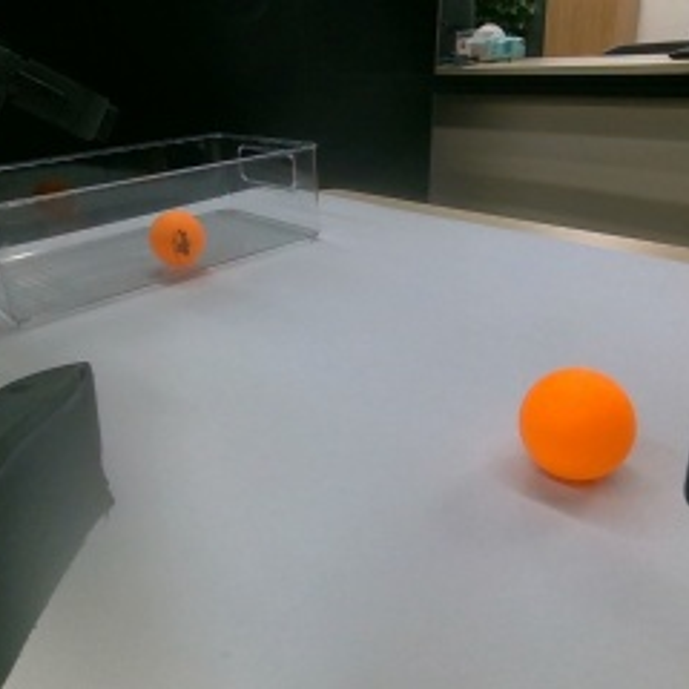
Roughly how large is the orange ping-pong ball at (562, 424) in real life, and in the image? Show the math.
Real size ≈ 3.7 cm
Edge pixels: (521, 424), (635, 424)
Size in the image = 635 - 521 = 114 px
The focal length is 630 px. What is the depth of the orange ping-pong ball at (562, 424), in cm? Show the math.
Depth = focal length × real size / size in the image = 630 × 3.7 / 114 = 20.4 cm
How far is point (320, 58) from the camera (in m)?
1.024
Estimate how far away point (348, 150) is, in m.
1.124
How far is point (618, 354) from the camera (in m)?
0.312
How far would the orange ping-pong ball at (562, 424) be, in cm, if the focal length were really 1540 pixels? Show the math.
Depth = focal length × real size / size in the image = 1540 × 3.7 / 114 = 50.0 cm
